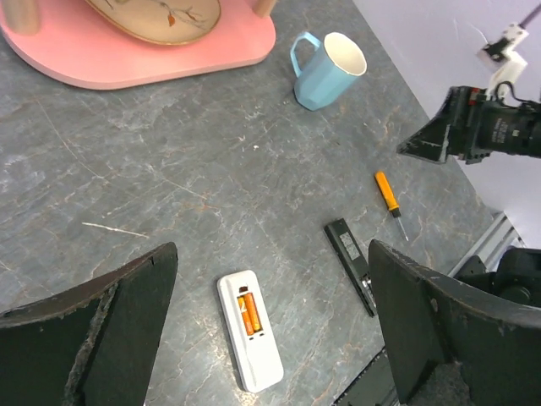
In this image, the depth of the white remote at (250, 341) is roughly 37 centimeters.
In this image, the depth of the point at (512, 277) is roughly 50 centimeters.
Of the point at (318, 61) and the point at (56, 262), the one nearer the lens is the point at (56, 262).
